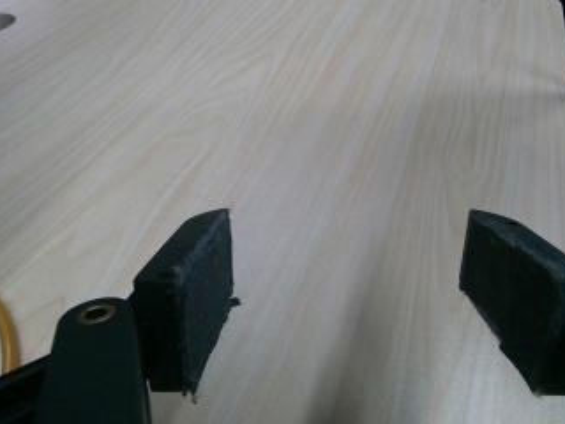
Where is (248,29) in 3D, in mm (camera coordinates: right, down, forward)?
(-31, -167, 352)

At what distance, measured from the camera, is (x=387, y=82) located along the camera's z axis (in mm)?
285

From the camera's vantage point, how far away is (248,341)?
0.16m

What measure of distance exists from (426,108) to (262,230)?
0.15 meters

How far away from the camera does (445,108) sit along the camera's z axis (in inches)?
10.26

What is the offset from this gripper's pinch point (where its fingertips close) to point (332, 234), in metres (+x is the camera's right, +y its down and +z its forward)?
(0.006, 0.005, 0.084)

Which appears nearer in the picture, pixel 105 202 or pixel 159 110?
pixel 105 202

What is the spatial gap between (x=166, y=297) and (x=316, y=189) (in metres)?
0.15

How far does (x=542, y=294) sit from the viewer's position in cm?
6.8

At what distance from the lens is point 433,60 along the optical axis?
11.91 inches

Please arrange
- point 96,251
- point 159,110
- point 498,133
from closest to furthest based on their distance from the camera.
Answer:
point 96,251 < point 498,133 < point 159,110

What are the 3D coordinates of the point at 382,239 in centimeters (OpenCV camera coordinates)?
(5.1, 1.4, 19.1)

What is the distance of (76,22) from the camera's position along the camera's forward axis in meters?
0.38

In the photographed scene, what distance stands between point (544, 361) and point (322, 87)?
248 mm

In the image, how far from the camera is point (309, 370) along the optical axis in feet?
0.50

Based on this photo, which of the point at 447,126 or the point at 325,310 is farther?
the point at 447,126

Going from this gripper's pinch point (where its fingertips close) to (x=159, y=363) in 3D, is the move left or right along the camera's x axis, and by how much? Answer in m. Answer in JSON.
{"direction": "left", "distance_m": 0.043}

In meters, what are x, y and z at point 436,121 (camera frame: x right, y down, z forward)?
(0.105, -0.062, 0.252)

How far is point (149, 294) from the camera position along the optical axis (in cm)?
7.1

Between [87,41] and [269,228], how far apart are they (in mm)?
273

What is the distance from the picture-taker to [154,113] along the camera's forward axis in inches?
10.68

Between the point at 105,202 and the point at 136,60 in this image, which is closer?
the point at 105,202

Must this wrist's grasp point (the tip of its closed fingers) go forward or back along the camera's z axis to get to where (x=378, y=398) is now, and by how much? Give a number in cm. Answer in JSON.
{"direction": "forward", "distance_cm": 3.1}

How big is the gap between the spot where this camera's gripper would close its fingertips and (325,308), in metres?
0.07

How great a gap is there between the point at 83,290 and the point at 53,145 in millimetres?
119

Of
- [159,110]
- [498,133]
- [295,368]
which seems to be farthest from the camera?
[159,110]
